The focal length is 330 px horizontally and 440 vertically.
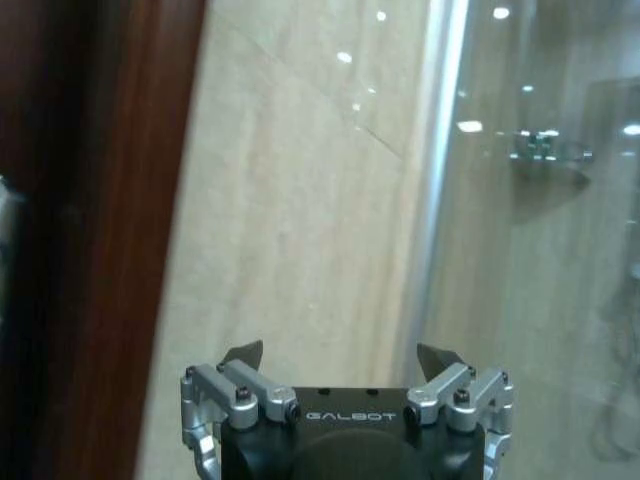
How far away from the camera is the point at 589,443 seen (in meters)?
0.590

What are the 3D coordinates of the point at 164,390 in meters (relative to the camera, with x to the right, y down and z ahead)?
(-0.177, 0.124, 0.361)

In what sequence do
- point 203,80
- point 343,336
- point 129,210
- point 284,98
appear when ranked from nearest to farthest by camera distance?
point 129,210, point 203,80, point 284,98, point 343,336

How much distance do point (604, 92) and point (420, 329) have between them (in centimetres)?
47.7

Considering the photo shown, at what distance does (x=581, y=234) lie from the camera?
621 millimetres

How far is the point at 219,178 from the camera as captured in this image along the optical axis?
385mm

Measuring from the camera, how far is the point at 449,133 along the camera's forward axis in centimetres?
70.1

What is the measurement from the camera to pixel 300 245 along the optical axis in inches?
19.07

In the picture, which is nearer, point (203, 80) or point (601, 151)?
point (203, 80)

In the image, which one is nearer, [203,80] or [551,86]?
[203,80]

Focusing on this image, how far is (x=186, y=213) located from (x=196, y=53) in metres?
0.125

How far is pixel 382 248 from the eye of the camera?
2.063ft

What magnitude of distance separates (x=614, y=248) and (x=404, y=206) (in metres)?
0.379

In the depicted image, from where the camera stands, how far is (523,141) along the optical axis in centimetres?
65.6

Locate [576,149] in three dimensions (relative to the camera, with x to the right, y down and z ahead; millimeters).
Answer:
(485, -132, 631)

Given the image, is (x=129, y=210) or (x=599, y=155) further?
(x=599, y=155)

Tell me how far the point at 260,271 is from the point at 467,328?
440mm

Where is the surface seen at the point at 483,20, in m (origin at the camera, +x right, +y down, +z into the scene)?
(0.343, -0.357, 0.708)

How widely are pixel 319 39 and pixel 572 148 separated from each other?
519mm

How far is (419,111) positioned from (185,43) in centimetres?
48.9

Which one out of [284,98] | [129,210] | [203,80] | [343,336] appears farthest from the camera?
[343,336]

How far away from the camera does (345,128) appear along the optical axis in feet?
1.736

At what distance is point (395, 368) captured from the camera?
27.24 inches
